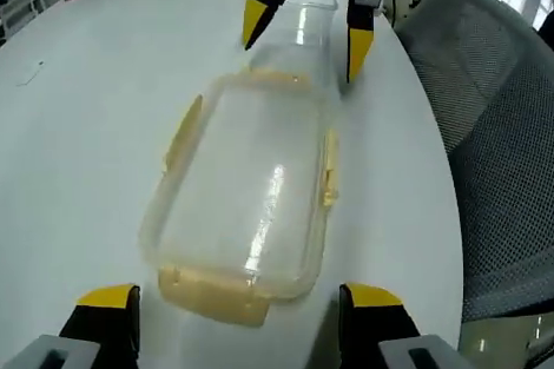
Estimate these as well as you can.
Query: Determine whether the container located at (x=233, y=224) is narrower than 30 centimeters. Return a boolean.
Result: true
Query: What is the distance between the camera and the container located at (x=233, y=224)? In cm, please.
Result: 15.1 centimeters.
